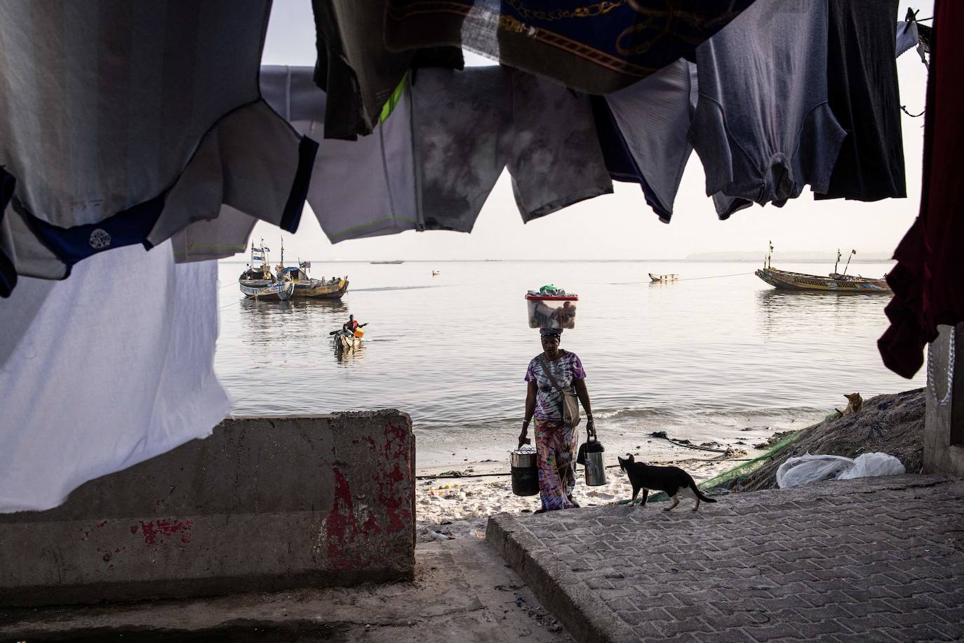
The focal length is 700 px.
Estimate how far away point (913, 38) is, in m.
3.39
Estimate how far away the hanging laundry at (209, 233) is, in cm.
289.8
